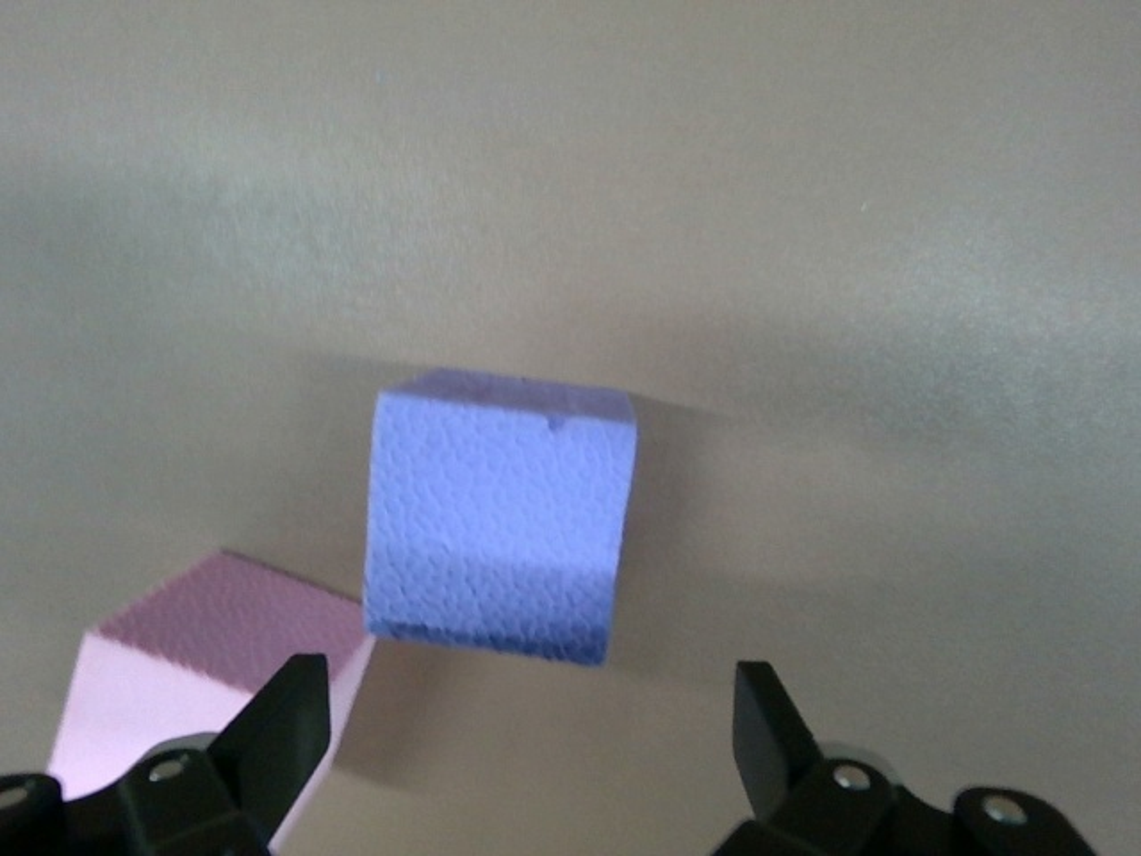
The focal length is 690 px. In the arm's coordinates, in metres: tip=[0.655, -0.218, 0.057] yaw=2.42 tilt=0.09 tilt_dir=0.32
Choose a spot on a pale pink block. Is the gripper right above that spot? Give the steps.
Pale pink block: at (172, 667)
Where the gripper would land: (553, 594)
Error right in the image ≈ -0.090 m
Error up in the image ≈ 0.004 m
Image right, in the arm's axes = (cos(yaw), sin(yaw)) = (cos(2.42), sin(2.42)) = (-0.751, 0.661)
Image up, in the arm's axes = (-sin(yaw), cos(yaw)) = (-0.661, -0.751)
Move = error right · image right + error up · image up = -0.090 · (-0.751, 0.661) + 0.004 · (-0.661, -0.751) = (0.065, -0.062) m
Goal = tip + move = (0.655, -0.218) + (0.065, -0.062) = (0.720, -0.280) m
Distance to move = √(0.065² + (-0.062)²) = 0.090 m
Lined up (within 0.02 m)? 0.090 ≥ 0.02, so no
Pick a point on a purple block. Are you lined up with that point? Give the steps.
Purple block: at (501, 473)
Where the gripper would land: (553, 594)
Error right in the image ≈ -0.005 m
Error up in the image ≈ 0.054 m
Image right, in the arm's axes = (cos(yaw), sin(yaw)) = (cos(2.42), sin(2.42)) = (-0.751, 0.661)
Image up, in the arm's axes = (-sin(yaw), cos(yaw)) = (-0.661, -0.751)
Move = error right · image right + error up · image up = -0.005 · (-0.751, 0.661) + 0.054 · (-0.661, -0.751) = (-0.032, -0.044) m
Goal = tip + move = (0.655, -0.218) + (-0.032, -0.044) = (0.623, -0.262) m
Distance to move = √((-0.032)² + (-0.044)²) = 0.054 m
Lined up (within 0.02 m)? 0.054 ≥ 0.02, so no
